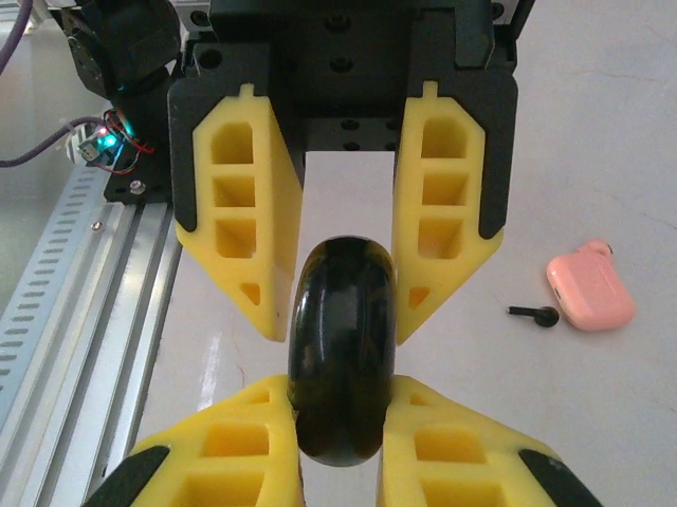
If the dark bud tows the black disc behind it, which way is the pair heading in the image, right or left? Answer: Right.
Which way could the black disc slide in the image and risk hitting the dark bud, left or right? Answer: Right.
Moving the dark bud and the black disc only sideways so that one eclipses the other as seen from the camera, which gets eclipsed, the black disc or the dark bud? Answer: The dark bud.
